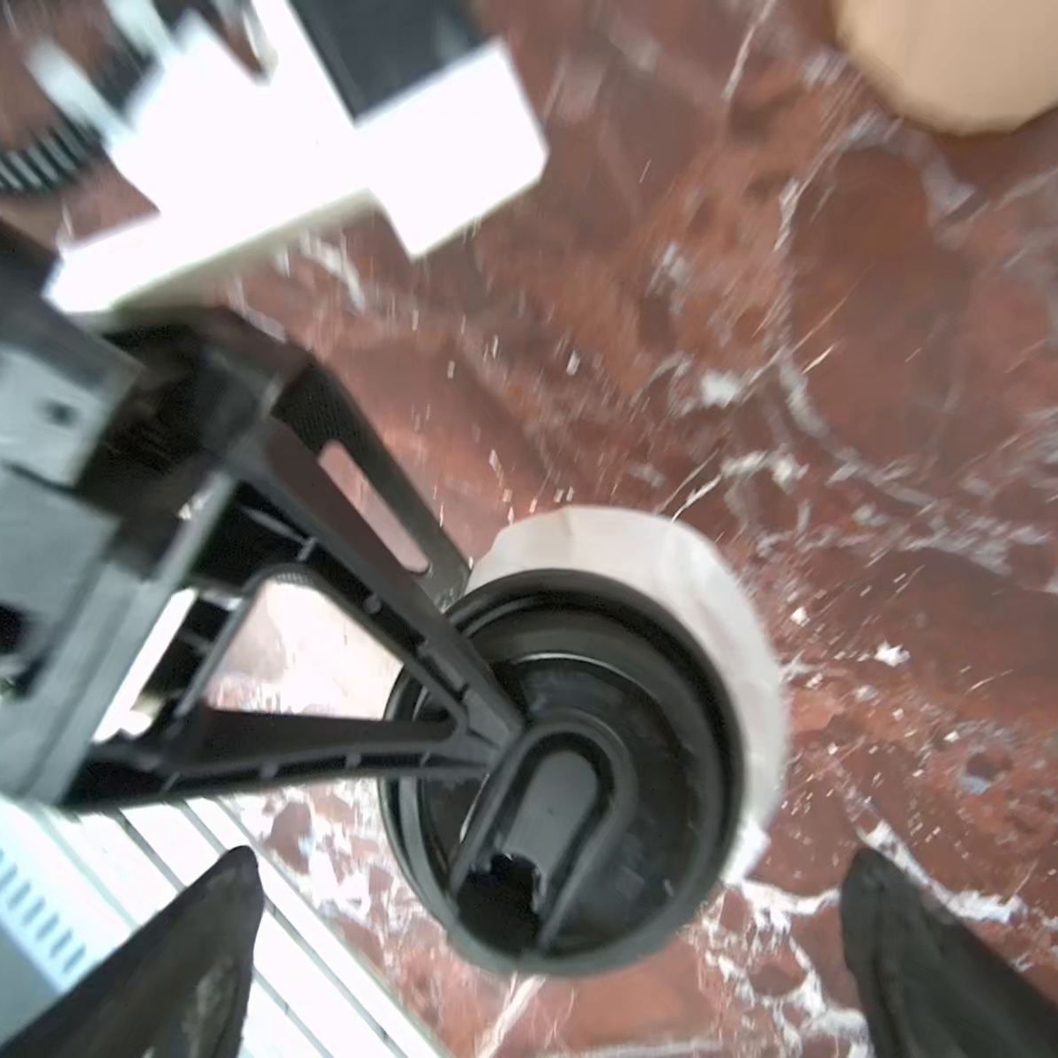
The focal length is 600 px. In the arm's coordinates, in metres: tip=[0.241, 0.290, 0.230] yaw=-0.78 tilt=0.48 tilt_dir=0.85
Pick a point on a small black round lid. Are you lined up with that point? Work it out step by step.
Small black round lid: at (562, 857)
Spot straight below the gripper: (555, 786)
Gap right in the image ~ 0.001 m
Gap up in the image ~ -0.014 m
Image right, in the arm's axes = (cos(yaw), sin(yaw)) = (cos(-0.78), sin(-0.78)) = (0.711, -0.703)
Image up, in the arm's axes = (-sin(yaw), cos(yaw)) = (0.703, 0.711)
Move = gap right * image right + gap up * image up = 0.001 * (0.711, -0.703) + (-0.014) * (0.703, 0.711) = (-0.009, -0.011) m
Goal = tip + move = (0.241, 0.290) + (-0.009, -0.011) = (0.232, 0.279) m
Distance to move = sqrt((-0.009)**2 + (-0.011)**2) = 0.014 m
Lined up (within 0.02 m)? 0.014 < 0.02, so yes
